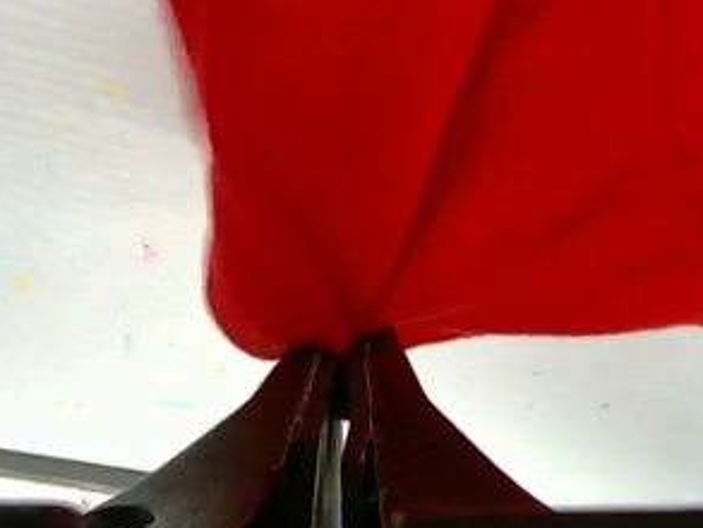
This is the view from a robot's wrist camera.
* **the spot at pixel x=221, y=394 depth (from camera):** 11.8 in
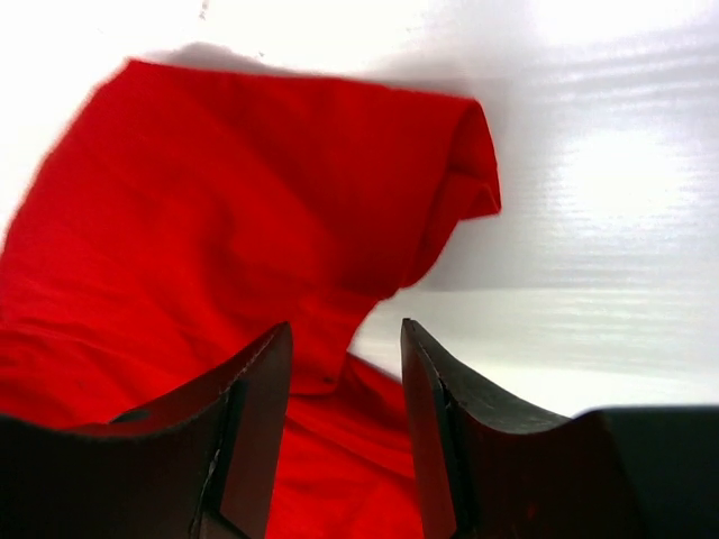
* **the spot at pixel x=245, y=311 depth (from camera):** 6.9 in
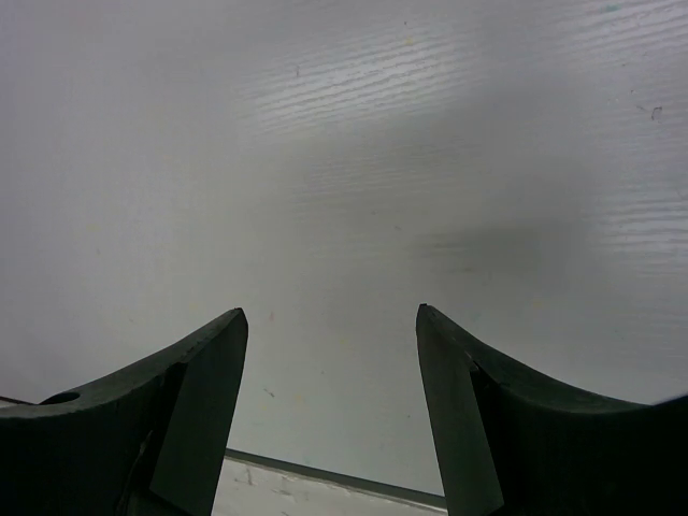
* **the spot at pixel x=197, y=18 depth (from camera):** 9.2 in
